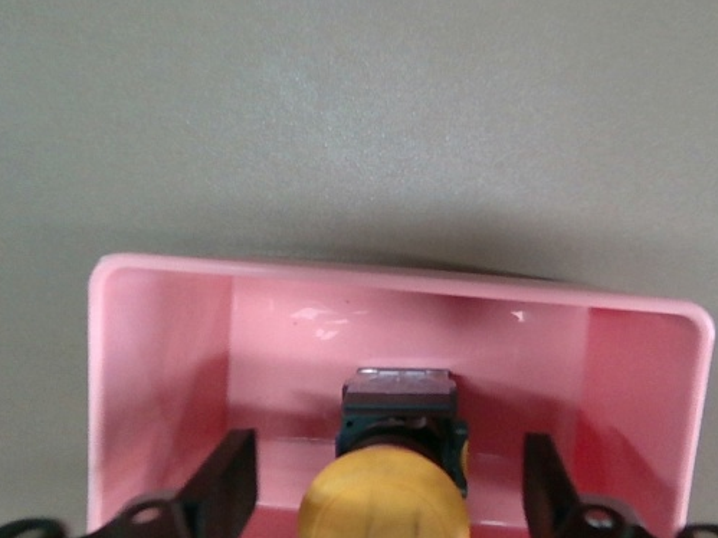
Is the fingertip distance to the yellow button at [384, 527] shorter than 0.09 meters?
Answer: Yep
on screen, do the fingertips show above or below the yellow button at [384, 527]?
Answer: Above
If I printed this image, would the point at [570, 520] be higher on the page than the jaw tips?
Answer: Nope
